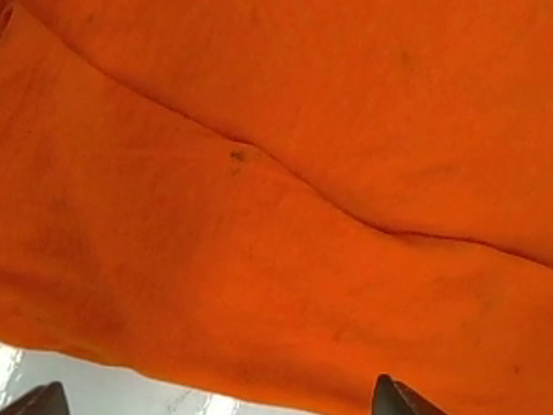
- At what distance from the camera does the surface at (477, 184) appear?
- 0.368 m
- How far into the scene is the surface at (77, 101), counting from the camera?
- 0.251 m
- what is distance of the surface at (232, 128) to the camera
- 0.290 m
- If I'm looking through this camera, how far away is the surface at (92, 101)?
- 0.255 m
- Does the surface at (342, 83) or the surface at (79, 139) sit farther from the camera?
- the surface at (342, 83)
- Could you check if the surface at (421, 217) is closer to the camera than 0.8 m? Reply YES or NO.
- YES
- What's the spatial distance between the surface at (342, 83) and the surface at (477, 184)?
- 0.098 m
